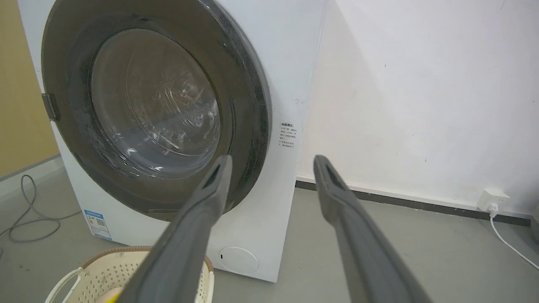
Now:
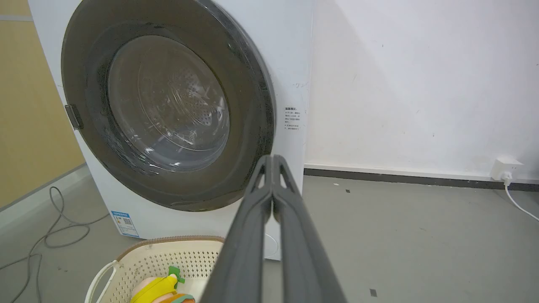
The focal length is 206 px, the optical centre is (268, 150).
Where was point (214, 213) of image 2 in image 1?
hidden
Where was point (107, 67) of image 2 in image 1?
[92, 58]
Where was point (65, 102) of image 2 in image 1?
[42, 90]
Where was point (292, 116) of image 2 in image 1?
[287, 133]
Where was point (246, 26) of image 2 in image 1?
[249, 31]
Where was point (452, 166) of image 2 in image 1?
[441, 192]
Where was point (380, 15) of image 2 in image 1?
[385, 35]
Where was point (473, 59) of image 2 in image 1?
[471, 90]
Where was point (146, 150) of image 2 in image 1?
[128, 150]
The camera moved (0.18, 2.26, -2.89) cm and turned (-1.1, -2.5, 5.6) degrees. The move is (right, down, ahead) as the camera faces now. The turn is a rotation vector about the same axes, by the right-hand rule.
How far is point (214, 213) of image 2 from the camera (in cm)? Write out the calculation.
Match in image 1: hidden, so can't triangulate
Depth ≈ 56.1 cm
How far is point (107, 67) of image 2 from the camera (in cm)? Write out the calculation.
Match in image 1: (92, 58)
Lens distortion: too large to triangulate
Depth ≈ 43.2 cm
